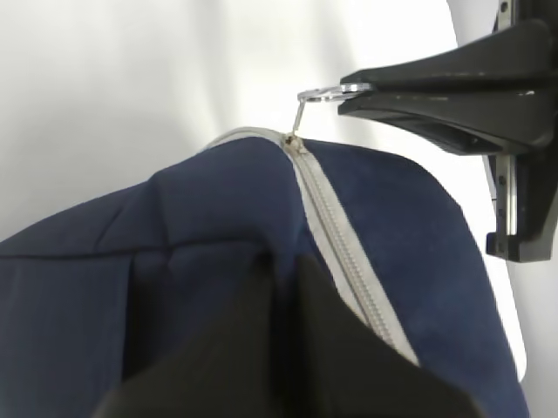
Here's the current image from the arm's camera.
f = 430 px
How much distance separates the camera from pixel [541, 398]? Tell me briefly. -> The depth of pixel [541, 398] is 72.5 centimeters.
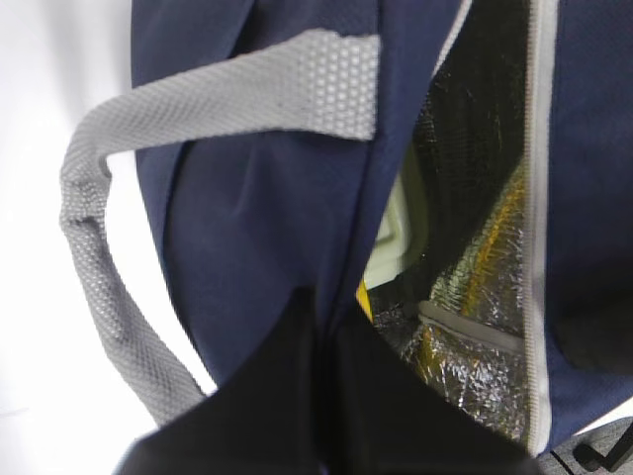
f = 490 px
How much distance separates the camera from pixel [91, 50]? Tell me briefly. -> The depth of pixel [91, 50] is 29.8 centimeters.
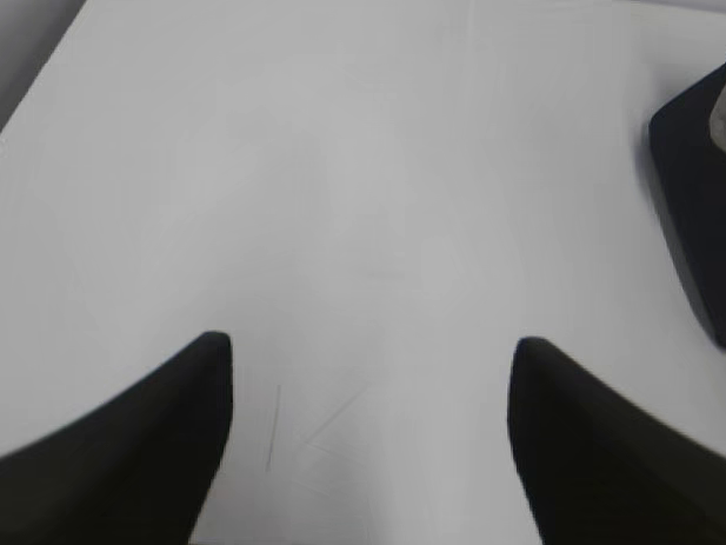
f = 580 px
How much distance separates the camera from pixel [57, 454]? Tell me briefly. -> The depth of pixel [57, 454] is 7.6 centimeters.
